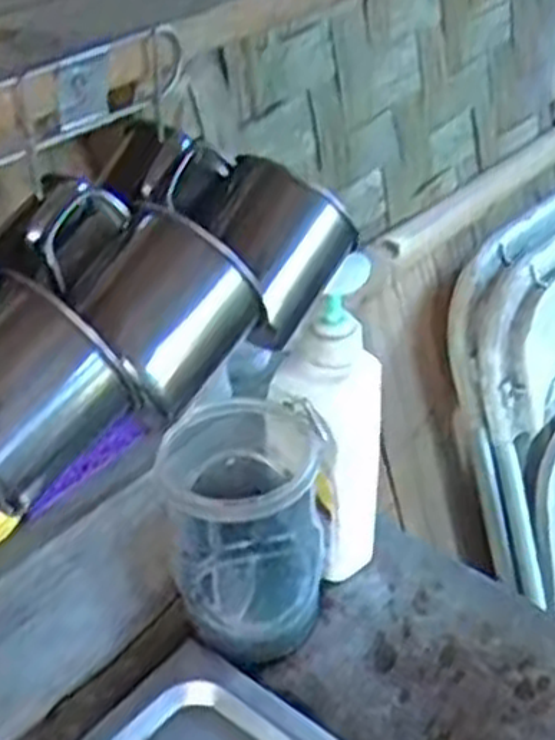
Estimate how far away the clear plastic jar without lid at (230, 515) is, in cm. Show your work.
Edge pixels: (240, 398), (240, 663)
Physical span ≈ 17.4 cm
Span in pixels = 663 − 398 = 265 px
Focal length ≈ 1000 px
Distance from the camera = focal length × physical span / span in pixels = 1000 × 17.4 / 265 = 65.7 cm
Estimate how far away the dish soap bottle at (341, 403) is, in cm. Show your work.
Edge pixels: (343, 260), (343, 581)
Physical span ≈ 21.2 cm
Span in pixels = 581 − 260 = 321 px
Distance from the camera = focal length × physical span / span in pixels = 1000 × 21.2 / 321 = 66.0 cm
